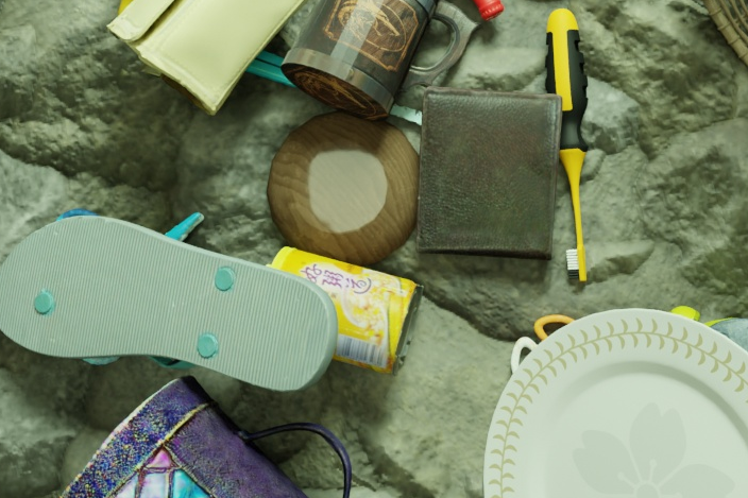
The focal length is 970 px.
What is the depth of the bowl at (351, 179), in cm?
70.1
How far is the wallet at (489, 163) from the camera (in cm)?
68.9
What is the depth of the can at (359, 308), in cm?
67.6
